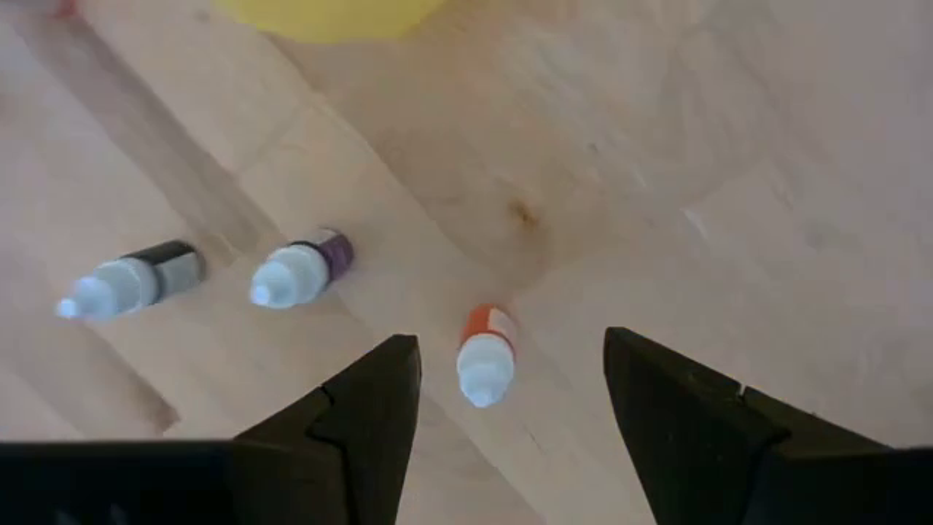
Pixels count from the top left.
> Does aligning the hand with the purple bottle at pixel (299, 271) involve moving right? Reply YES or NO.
NO.
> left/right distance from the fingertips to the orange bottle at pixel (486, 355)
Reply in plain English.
I'd say 0.6 cm to the left.
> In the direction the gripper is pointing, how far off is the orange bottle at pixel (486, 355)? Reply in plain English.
About 1.8 cm, forward only.
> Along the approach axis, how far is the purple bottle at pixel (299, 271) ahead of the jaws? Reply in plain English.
Approx. 2.8 cm.
